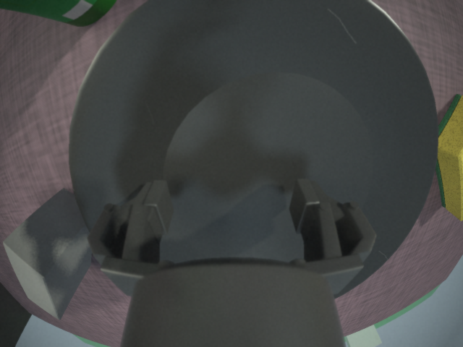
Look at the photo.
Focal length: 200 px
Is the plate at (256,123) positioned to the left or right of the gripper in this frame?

right

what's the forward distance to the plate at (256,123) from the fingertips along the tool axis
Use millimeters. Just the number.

17

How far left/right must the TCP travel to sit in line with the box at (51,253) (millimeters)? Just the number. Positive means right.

-97

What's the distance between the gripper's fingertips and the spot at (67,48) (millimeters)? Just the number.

134

